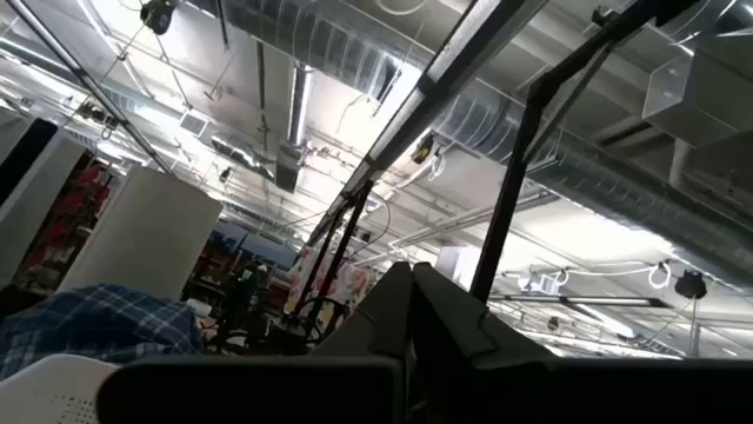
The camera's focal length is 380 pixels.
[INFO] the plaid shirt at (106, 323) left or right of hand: left
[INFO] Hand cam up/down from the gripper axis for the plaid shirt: down
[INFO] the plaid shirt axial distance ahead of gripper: 0.25 m
